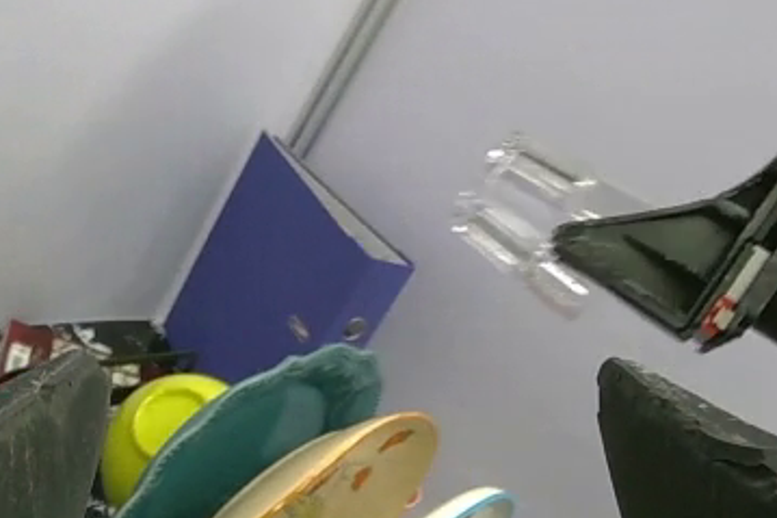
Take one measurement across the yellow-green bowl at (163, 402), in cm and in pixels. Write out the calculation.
True size ≈ 8.4 cm
Edges: (103, 476), (194, 374)
Apparent size = √((194 − 103)² + (476 − 374)²) = 137 px
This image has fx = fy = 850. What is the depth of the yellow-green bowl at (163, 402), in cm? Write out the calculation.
Depth = focal length × true size ÷ apparent size = 850 × 8.4 ÷ 137 = 52.1 cm
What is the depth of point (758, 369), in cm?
80.8
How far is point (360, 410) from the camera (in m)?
0.530
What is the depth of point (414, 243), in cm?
103.0
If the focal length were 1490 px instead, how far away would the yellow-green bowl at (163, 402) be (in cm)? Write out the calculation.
Depth = focal length × true size ÷ apparent size = 1490 × 8.4 ÷ 137 = 91.4 cm
